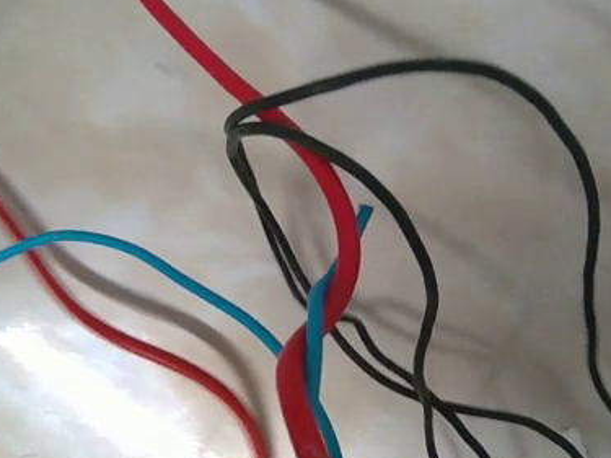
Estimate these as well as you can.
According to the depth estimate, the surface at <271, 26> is 5 inches from the camera.
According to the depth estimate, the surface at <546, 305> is 5 inches from the camera.
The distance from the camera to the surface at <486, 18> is 5 inches.
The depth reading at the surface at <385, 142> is 5 inches.
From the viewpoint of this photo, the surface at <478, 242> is 5 inches away.
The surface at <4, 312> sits 6 inches from the camera.
